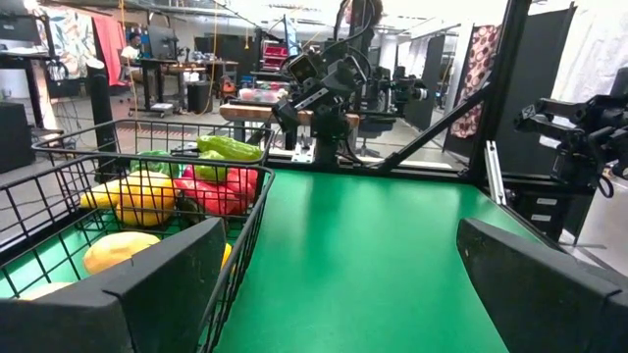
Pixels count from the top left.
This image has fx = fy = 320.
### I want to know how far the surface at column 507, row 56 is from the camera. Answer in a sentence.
The depth of the surface at column 507, row 56 is 0.662 metres.

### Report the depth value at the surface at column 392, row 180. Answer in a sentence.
The surface at column 392, row 180 sits 0.741 metres from the camera.

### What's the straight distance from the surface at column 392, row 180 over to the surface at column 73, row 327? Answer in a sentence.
Measured point to point, the surface at column 392, row 180 and the surface at column 73, row 327 are 0.725 metres apart.

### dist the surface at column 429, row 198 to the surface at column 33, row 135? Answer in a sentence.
Measured in 3D, the distance from the surface at column 429, row 198 to the surface at column 33, row 135 is 4.216 metres.

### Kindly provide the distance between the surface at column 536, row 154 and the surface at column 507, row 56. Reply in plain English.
Straight-line distance, the surface at column 536, row 154 to the surface at column 507, row 56: 2.539 metres.

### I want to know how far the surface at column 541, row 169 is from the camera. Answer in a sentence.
Measured from the camera, the surface at column 541, row 169 is 2.635 metres away.

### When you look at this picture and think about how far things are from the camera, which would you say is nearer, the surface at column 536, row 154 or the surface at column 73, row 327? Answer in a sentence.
Between the surface at column 73, row 327 and the surface at column 536, row 154, the nearer to the camera turns out to be the surface at column 73, row 327.

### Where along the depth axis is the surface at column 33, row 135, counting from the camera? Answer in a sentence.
Along the camera's viewing axis, the surface at column 33, row 135 is 3.329 metres out.

